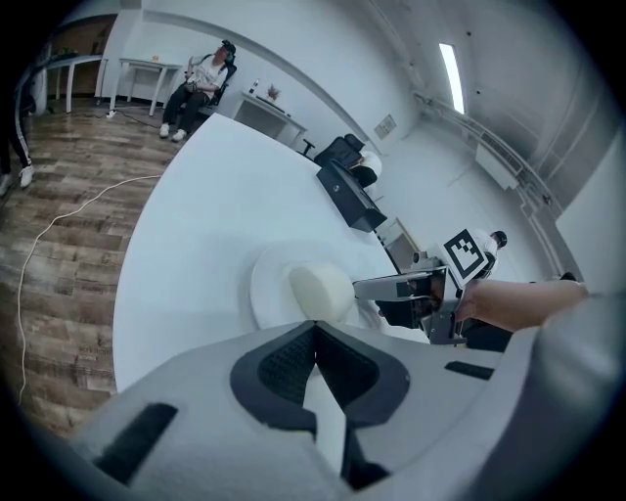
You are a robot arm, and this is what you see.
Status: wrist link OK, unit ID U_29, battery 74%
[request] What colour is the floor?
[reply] brown
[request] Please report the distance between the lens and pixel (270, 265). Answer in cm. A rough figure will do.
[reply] around 16cm
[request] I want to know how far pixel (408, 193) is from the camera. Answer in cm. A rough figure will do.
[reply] around 302cm
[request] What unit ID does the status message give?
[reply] U_29
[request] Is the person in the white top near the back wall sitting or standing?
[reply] sitting
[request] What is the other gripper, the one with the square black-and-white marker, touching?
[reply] a rounded cream-coloured object
